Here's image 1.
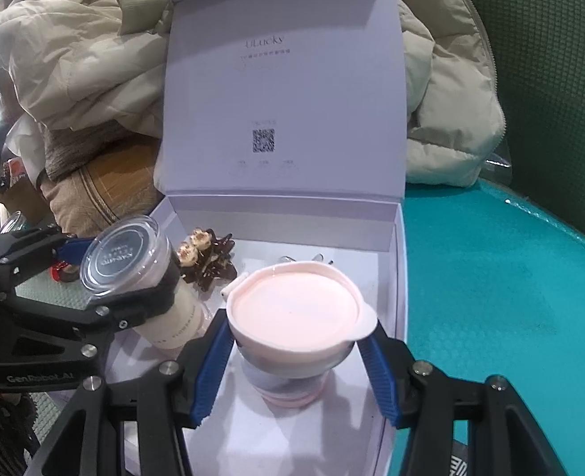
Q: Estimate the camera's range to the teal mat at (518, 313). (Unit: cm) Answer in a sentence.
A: The camera's distance to the teal mat at (518, 313) comes out to 16.4 centimetres.
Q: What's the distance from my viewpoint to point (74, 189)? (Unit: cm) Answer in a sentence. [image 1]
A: Point (74, 189) appears at a camera distance of 27.5 centimetres.
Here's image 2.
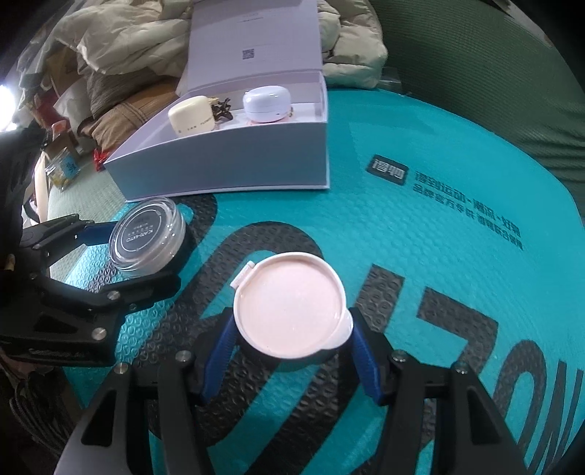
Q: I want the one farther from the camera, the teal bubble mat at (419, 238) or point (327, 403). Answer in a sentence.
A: Looking at the teal bubble mat at (419, 238) and point (327, 403), the one further back is the teal bubble mat at (419, 238).
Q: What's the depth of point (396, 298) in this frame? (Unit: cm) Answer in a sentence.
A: The range from the camera to point (396, 298) is 12.4 centimetres.
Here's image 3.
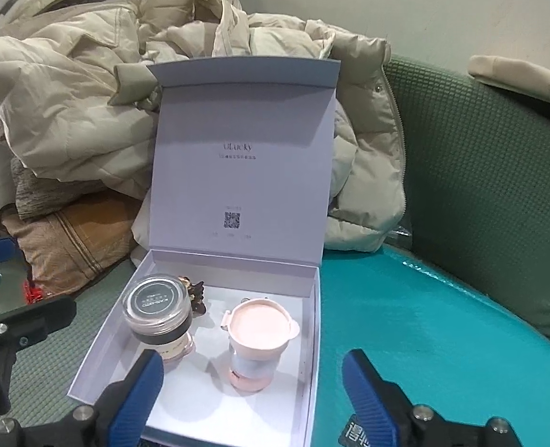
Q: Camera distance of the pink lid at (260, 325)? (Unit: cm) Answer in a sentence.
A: The pink lid at (260, 325) appears at a camera distance of 24.1 centimetres.
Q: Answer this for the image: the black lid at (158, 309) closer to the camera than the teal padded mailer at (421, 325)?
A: yes
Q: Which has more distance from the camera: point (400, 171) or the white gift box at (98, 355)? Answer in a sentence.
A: Of the white gift box at (98, 355) and point (400, 171), the more distant from the viewpoint is point (400, 171).
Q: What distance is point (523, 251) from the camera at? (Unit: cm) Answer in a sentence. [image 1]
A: Measured from the camera, point (523, 251) is 20.4 centimetres away.
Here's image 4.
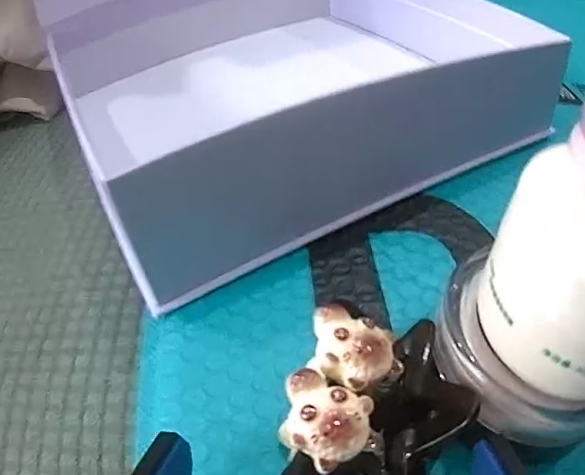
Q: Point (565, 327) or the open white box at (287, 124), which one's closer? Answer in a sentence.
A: Checking the open white box at (287, 124) against point (565, 327), the one with less depth is point (565, 327).
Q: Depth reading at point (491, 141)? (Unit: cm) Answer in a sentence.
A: Point (491, 141) sits 20.4 centimetres from the camera.
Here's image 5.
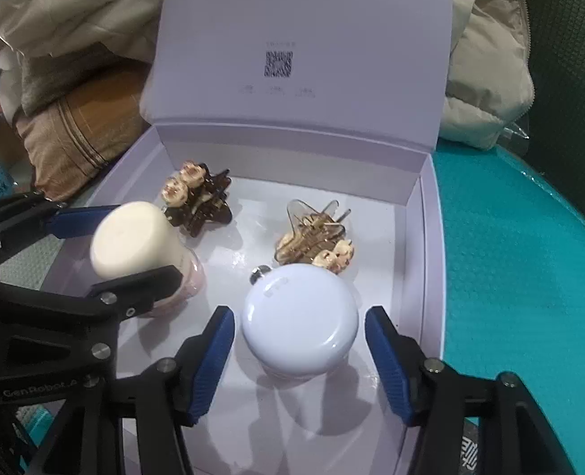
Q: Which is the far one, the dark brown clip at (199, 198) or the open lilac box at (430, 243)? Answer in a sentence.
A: For the dark brown clip at (199, 198) versus the open lilac box at (430, 243), the deeper object is the dark brown clip.
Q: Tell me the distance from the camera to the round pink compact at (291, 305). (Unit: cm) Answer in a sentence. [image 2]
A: The depth of the round pink compact at (291, 305) is 11.0 centimetres.
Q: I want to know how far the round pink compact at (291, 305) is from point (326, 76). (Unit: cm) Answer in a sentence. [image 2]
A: The distance from the round pink compact at (291, 305) to point (326, 76) is 40.9 centimetres.
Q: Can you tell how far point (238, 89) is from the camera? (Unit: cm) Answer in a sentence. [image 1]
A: Point (238, 89) appears at a camera distance of 20.1 centimetres.
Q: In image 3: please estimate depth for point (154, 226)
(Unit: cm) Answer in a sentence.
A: Relative to the camera, point (154, 226) sits at a depth of 35.5 centimetres.
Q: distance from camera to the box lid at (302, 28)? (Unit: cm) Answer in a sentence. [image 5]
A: Along the camera's viewing axis, the box lid at (302, 28) is 14.0 centimetres out.
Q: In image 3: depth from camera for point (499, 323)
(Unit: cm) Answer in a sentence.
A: Relative to the camera, point (499, 323) sits at a depth of 34.4 centimetres.
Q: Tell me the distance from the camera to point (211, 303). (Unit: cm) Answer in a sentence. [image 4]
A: Measured from the camera, point (211, 303) is 16.5 centimetres away.
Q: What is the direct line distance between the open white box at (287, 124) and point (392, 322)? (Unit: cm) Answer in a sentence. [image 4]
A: In the real scene, the open white box at (287, 124) and point (392, 322) are separated by 7.3 centimetres, point to point.
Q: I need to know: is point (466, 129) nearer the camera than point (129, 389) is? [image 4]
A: no
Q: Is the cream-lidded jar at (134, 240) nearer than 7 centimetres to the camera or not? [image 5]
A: no
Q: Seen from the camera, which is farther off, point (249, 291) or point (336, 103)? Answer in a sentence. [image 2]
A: From the camera's viewpoint, the farther of point (249, 291) and point (336, 103) is point (336, 103).
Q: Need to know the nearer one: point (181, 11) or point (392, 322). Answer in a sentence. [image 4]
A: Looking at point (181, 11) and point (392, 322), the camera sits closer to point (392, 322).
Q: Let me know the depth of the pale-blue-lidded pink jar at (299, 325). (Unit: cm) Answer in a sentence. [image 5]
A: The distance from the camera to the pale-blue-lidded pink jar at (299, 325) is 10.0 centimetres.
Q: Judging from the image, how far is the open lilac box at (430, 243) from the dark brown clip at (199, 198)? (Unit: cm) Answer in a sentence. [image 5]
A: Taking depth into account, the open lilac box at (430, 243) and the dark brown clip at (199, 198) are 14.8 centimetres apart.
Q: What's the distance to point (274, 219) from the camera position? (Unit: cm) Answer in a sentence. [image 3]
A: Point (274, 219) is at a depth of 34.3 centimetres.
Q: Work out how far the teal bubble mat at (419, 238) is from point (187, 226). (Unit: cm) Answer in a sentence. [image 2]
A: The segment joining the teal bubble mat at (419, 238) and point (187, 226) has a length of 17.8 centimetres.
